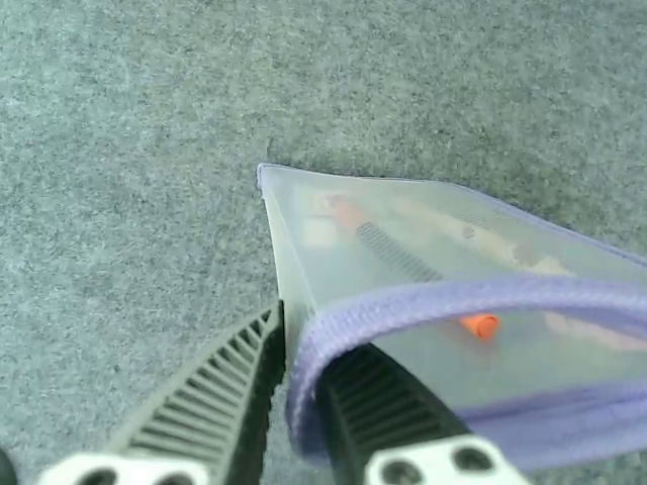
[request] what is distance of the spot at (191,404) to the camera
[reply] ~0.093 m
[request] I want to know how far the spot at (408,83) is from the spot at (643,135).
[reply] ~0.171 m
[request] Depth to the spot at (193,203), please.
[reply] ~0.287 m
